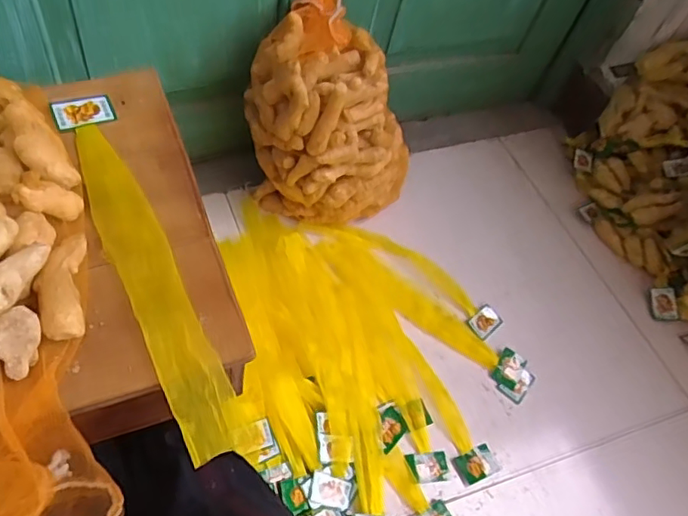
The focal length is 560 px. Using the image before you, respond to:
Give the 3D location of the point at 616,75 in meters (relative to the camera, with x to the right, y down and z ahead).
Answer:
(0.651, -0.444, 1.436)

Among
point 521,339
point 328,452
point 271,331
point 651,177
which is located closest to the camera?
point 328,452

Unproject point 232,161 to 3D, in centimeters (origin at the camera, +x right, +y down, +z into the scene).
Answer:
(-22.2, -19.2, 108.6)

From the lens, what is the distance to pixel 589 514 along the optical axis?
888 millimetres

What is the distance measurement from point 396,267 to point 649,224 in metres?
0.593

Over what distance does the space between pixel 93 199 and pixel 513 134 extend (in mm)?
1211

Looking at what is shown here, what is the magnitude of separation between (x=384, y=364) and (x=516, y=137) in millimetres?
812

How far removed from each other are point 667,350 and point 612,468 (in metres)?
0.294

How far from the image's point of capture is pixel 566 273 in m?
1.160

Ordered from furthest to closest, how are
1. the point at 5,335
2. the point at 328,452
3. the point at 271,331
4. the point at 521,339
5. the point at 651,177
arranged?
1. the point at 651,177
2. the point at 521,339
3. the point at 271,331
4. the point at 328,452
5. the point at 5,335

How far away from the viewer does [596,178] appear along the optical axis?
4.457ft

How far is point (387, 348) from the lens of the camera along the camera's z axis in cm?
94.6

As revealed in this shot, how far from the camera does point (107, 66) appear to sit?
0.845 metres

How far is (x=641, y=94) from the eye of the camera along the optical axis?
1381 millimetres

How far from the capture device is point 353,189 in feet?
3.196

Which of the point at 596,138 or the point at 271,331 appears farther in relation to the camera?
the point at 596,138

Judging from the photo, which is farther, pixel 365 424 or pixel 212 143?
pixel 212 143

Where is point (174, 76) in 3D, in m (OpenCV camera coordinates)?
(-0.291, -0.310, 0.919)

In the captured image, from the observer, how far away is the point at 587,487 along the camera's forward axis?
909 mm

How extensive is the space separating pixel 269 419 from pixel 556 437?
0.469 m

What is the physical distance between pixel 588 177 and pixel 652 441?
615mm

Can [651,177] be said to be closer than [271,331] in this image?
No

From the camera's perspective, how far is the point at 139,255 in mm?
467
